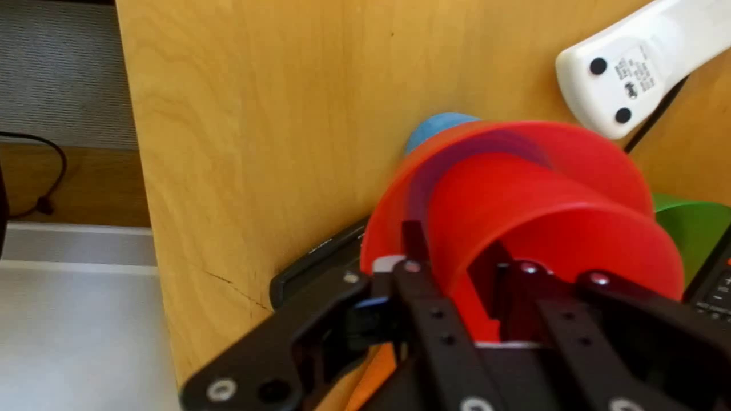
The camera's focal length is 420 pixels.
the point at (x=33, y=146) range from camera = 1044 mm
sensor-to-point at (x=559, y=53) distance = 256 mm
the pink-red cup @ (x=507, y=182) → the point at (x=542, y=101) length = 163 mm
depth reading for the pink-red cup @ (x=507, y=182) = 149 mm
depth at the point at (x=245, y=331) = 351 mm
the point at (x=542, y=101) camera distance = 283 mm
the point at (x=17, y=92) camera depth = 984 mm
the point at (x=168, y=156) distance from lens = 285 mm
